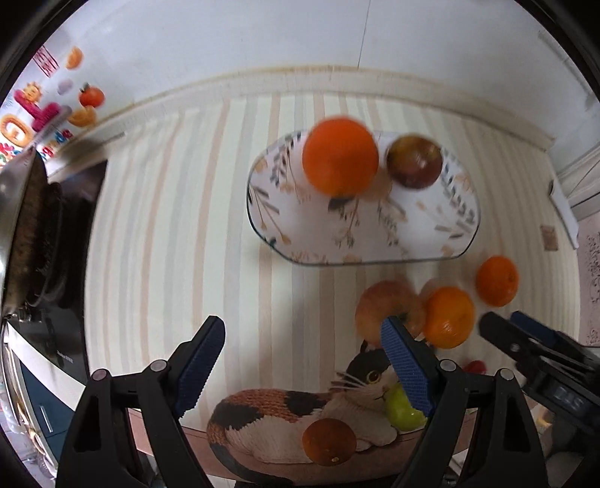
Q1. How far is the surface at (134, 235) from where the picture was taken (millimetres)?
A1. Approximately 253 millimetres.

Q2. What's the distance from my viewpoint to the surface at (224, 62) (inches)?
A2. Approximately 9.0 inches.

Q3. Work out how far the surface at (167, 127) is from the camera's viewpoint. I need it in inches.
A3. Approximately 11.3 inches.

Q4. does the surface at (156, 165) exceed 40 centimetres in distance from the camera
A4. No.

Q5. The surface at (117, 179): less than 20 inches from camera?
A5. Yes.

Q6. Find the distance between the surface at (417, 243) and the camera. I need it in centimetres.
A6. Approximately 23.0 centimetres.

